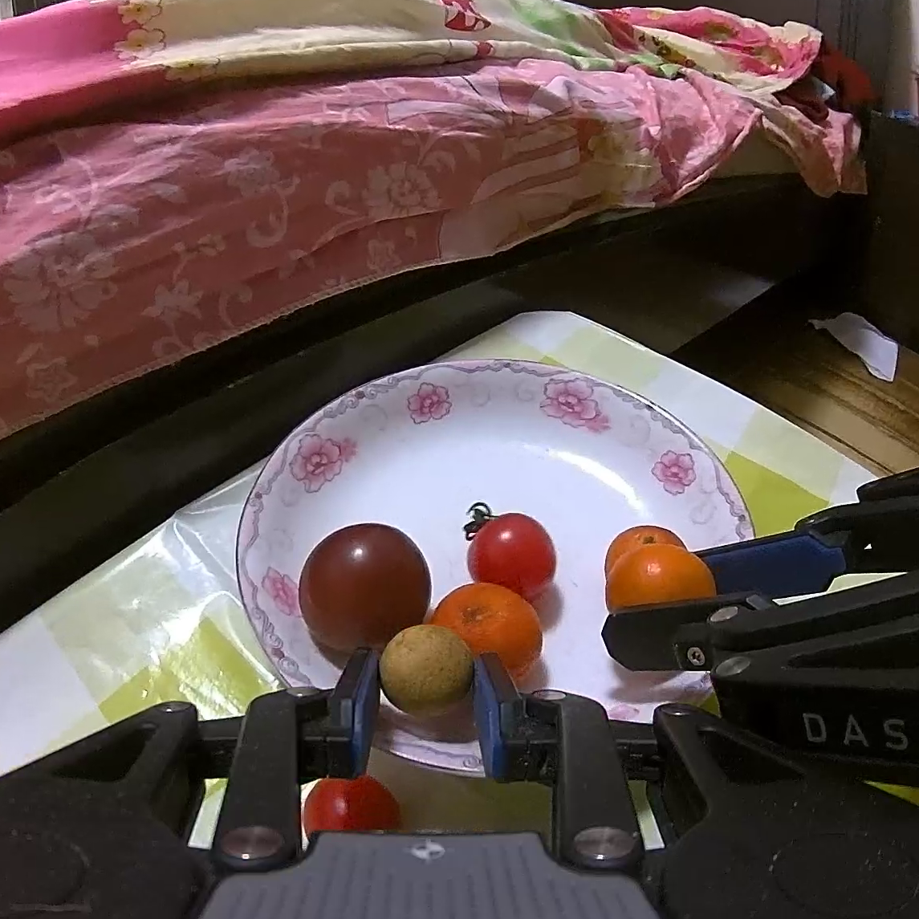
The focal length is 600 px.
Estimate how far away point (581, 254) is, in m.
0.366
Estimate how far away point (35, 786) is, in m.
0.059
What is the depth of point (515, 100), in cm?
28.8
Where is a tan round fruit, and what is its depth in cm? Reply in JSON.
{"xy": [426, 669], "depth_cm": 14.8}
